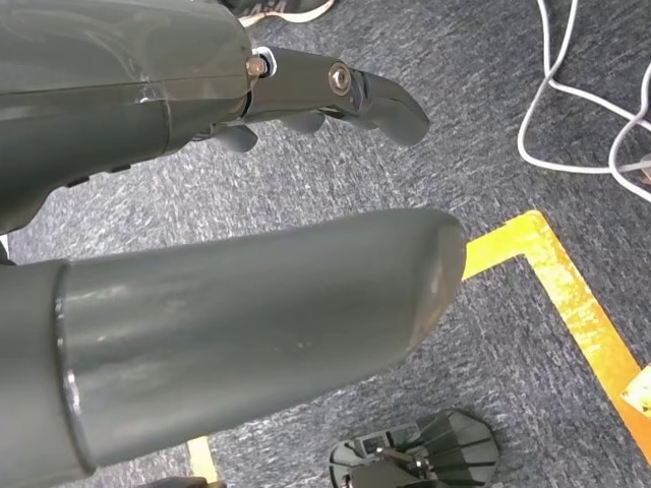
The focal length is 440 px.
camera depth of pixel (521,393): 504 millimeters
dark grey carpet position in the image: (478,123)
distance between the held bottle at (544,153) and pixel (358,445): No held bottle visible
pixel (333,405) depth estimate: 598 millimeters
